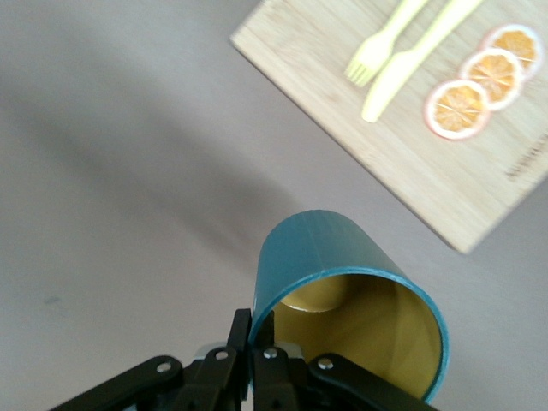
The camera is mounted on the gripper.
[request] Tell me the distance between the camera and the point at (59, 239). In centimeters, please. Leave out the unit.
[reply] 38.0
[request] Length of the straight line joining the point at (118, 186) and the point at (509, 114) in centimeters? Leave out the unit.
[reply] 41.7
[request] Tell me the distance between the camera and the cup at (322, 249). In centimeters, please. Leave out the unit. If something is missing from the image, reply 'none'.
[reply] 14.7
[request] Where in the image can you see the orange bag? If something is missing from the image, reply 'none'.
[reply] none
